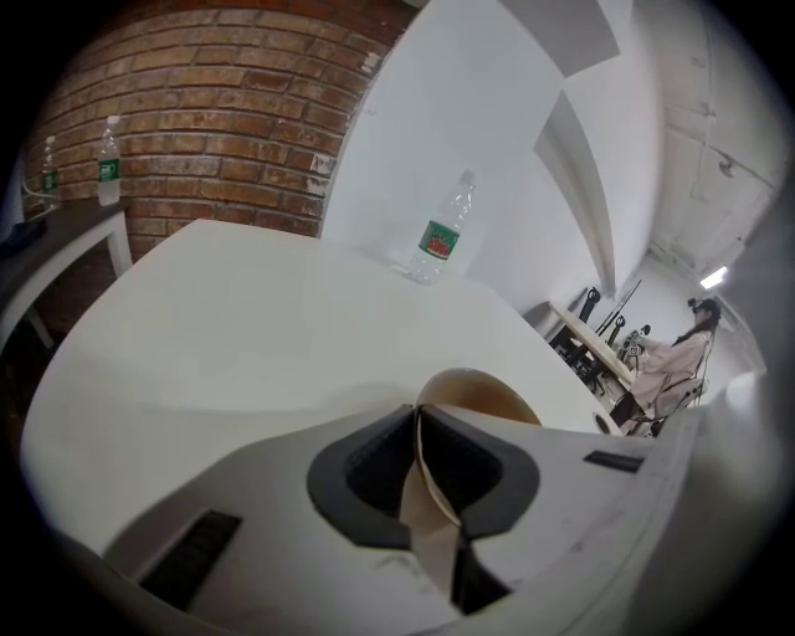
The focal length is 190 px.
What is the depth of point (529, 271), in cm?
103.0
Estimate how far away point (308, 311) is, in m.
0.194
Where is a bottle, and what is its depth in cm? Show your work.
Position in the image: (442, 230)
Edge pixels: (430, 219), (459, 234)
Apparent size = sqrt((459 - 430)**2 + (234 - 219)**2) = 33 px
Physical size ~ 5.9 cm
Depth = focal length * physical size / apparent size = 190 * 5.9 / 33 = 34.0 cm
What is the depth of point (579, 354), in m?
1.562
